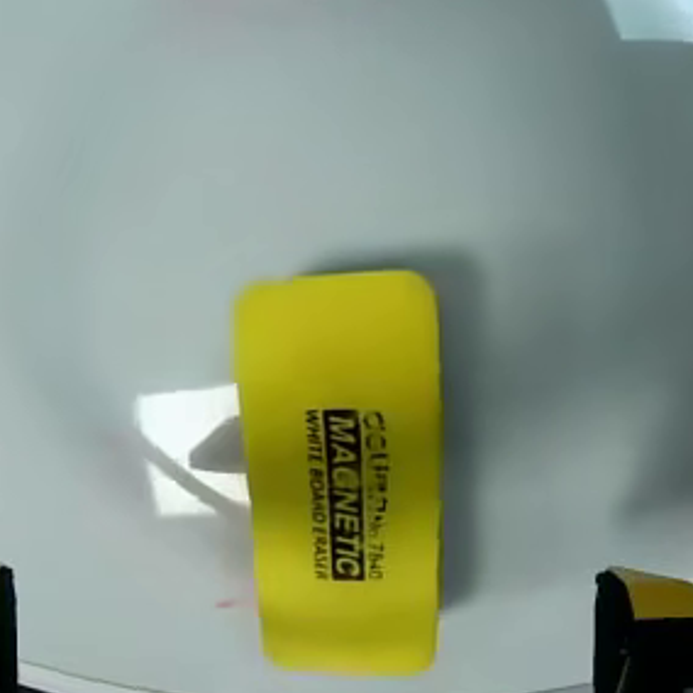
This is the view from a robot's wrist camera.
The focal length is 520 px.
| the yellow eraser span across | 4.7 centimetres. |
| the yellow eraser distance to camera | 11.8 centimetres. |
